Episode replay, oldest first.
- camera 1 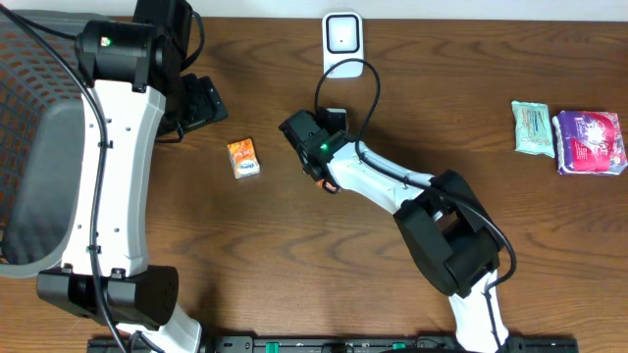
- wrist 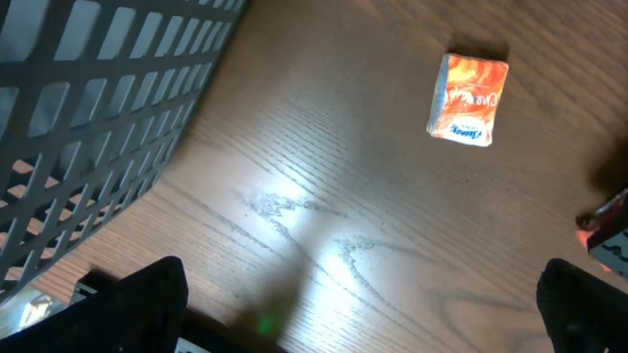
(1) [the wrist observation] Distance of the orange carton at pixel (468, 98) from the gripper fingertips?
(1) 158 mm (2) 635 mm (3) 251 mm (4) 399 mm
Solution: (3) 251 mm
